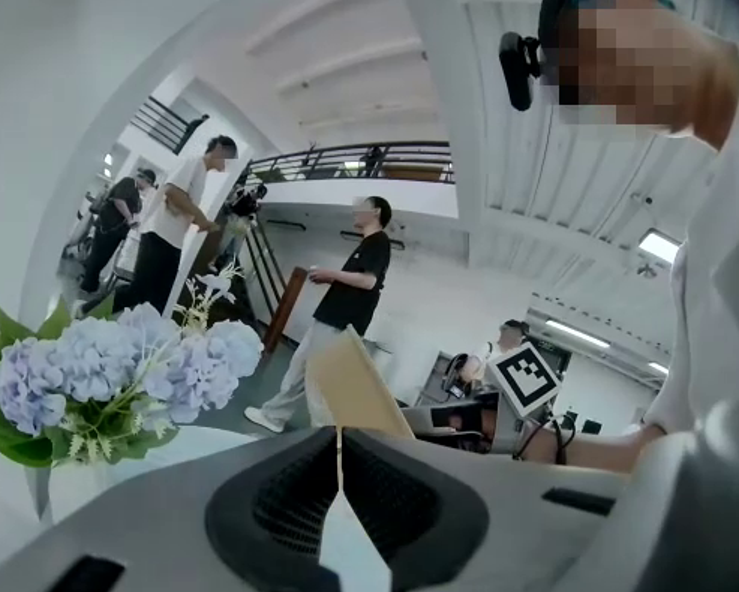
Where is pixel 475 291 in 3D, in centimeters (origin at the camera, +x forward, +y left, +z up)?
(305.9, -147.7, 7.6)

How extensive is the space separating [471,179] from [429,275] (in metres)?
1.714

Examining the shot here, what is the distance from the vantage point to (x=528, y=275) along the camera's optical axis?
2.919 metres

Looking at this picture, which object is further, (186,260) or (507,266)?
(507,266)

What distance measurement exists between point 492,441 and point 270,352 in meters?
2.989

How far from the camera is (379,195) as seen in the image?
2.736 metres

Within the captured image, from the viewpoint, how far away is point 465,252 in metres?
3.138

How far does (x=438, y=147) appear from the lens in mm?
2828

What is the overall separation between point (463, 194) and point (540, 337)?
136.71 inches

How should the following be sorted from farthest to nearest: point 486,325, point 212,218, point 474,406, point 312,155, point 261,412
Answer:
point 312,155
point 486,325
point 212,218
point 261,412
point 474,406

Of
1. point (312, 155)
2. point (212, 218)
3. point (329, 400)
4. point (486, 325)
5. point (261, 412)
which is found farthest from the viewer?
point (312, 155)

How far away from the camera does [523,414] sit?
182 mm

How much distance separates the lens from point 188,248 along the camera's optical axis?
63.30 inches

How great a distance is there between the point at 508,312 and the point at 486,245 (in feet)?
3.085

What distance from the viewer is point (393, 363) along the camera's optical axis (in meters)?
3.131

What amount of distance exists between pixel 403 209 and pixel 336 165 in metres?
1.754

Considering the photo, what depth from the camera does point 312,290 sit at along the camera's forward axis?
12.500ft

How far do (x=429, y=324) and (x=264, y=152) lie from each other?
4917mm

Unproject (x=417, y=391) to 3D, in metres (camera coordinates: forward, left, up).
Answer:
(2.925, -0.677, -1.296)

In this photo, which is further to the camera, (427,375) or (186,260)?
(427,375)

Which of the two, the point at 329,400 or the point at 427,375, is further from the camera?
the point at 427,375

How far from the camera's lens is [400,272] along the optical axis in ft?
11.379

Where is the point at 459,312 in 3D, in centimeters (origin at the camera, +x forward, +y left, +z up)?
(304.7, -123.7, -21.4)
